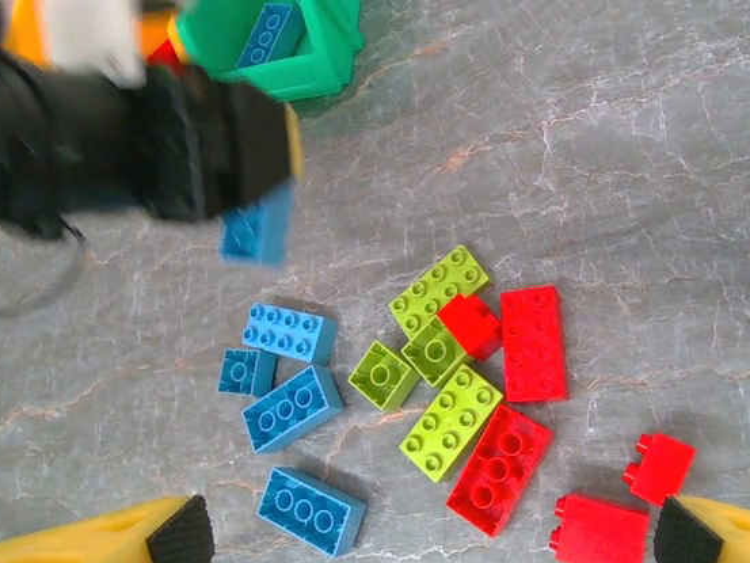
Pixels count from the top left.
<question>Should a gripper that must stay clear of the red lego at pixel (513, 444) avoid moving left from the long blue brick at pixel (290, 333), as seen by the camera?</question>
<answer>No.</answer>
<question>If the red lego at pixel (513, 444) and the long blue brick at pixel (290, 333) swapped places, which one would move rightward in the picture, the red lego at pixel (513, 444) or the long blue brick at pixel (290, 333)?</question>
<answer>The long blue brick.</answer>
